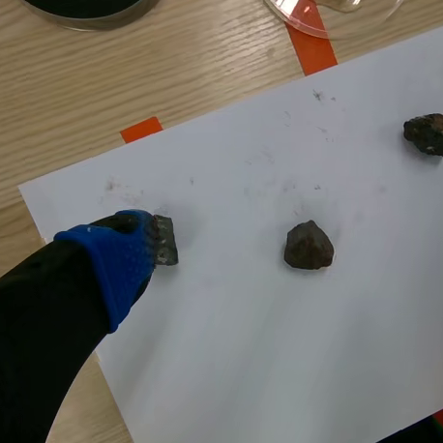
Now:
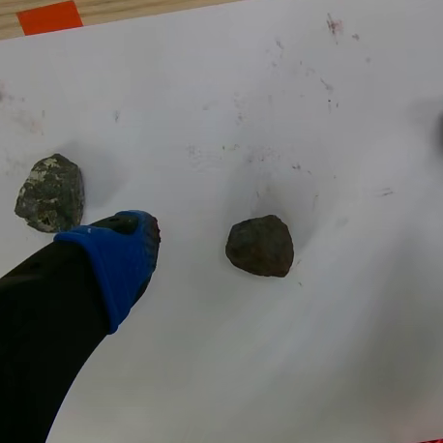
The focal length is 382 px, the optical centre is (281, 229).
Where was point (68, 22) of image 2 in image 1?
[153, 129]
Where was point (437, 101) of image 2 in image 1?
[394, 124]
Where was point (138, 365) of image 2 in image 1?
[233, 375]
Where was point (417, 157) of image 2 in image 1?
[393, 162]
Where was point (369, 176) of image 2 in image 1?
[367, 182]
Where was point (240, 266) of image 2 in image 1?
[298, 263]
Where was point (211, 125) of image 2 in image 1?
[254, 172]
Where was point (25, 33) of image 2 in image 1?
[126, 142]
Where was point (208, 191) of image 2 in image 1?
[261, 218]
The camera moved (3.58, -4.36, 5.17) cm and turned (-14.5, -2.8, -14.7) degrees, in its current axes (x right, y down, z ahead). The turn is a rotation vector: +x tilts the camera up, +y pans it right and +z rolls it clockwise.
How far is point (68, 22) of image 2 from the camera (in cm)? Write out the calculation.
In image 1: (153, 129)
Lens distortion: small
Without the rotation = (153, 129) rotated by (14.5, 2.8, 14.7) degrees = (205, -12)
Shift in x = 205 - 68 = 137 px
Pixels from centre = 205 - 281 = -76 px
Depth = (focal length × move right - pixels from centre × move ahead) / shift = (382 × 3.58 - (-76) × 5.17) / 137 = (1367.56 - (-392.92)) / 137 = 1760.48 / 137 = 12.9 cm
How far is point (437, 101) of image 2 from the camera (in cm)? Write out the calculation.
In image 1: (394, 124)
Lens distortion: small
Without the rotation = (394, 124) rotated by (14.5, 2.8, 14.7) degrees = (466, 48)
Shift in y = 48 - 101 = -53 px
Pixels from centre = 48 - 229 = -181 px
Depth = (focal length × move down - pixels from centre × move ahead) / shift = (382 × (-4.36) - (-181) × 5.17) / (-53) = (-1665.52 - (-935.77)) / (-53) = -729.75 / (-53) = 13.8 cm
